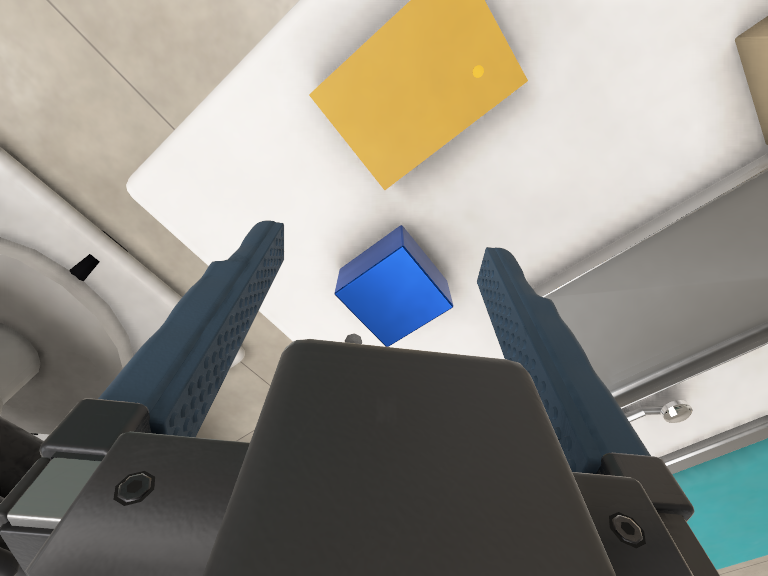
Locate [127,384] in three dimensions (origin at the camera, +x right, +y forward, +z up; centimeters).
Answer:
(-5.1, 8.1, -1.9)

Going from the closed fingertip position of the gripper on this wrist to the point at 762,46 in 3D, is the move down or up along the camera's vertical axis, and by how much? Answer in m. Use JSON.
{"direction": "up", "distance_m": 0.158}

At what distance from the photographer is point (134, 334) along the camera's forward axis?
56.65 inches

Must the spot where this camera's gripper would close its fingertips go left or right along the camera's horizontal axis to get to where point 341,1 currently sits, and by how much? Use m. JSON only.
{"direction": "left", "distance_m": 0.031}

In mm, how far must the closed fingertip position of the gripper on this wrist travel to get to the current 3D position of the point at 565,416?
97

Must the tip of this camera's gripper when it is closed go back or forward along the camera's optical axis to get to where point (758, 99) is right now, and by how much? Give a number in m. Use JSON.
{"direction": "forward", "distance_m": 0.158}

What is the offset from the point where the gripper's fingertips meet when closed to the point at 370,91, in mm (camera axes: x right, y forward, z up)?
(-10, 128, 128)

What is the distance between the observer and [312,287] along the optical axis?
0.428 meters

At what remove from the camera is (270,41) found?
12.51 inches

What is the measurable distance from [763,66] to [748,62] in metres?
0.014

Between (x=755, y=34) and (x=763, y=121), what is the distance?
75mm

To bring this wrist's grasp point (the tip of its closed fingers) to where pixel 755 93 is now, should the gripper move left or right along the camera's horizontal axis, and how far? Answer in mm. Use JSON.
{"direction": "right", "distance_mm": 296}

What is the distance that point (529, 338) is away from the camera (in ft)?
0.373

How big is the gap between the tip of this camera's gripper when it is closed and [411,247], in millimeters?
204

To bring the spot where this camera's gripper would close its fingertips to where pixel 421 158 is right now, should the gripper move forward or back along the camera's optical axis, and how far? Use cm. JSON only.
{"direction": "forward", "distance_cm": 15.2}

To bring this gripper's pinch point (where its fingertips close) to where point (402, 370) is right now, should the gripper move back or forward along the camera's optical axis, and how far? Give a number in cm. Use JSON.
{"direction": "back", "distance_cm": 12.1}

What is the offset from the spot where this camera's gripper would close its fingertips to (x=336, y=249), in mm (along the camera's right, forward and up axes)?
(-47, 238, 24)

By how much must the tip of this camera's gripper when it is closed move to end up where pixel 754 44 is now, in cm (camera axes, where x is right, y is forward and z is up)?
(27.0, 12.9, 16.3)

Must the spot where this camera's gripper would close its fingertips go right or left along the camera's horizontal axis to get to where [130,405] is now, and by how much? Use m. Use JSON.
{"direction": "left", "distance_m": 0.046}

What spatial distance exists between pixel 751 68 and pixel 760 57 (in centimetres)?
1.5
